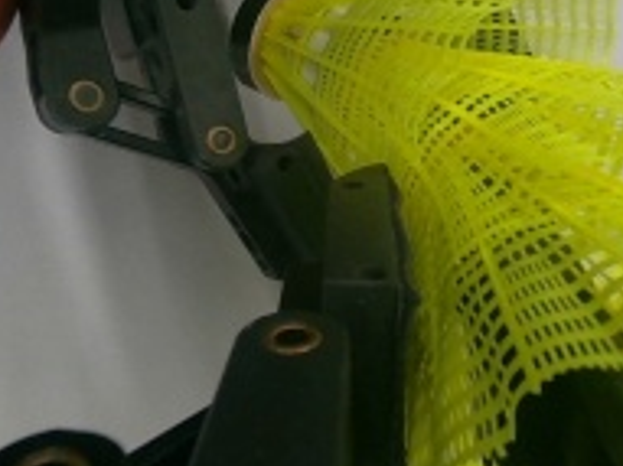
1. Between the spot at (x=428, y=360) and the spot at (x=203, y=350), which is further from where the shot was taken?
The more distant is the spot at (x=203, y=350).
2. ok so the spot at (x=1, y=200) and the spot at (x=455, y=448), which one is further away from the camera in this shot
Looks like the spot at (x=1, y=200).
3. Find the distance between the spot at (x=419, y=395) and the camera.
About 3.2 in from the camera.
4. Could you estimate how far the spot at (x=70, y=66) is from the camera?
It's roughly 4.2 in from the lens.
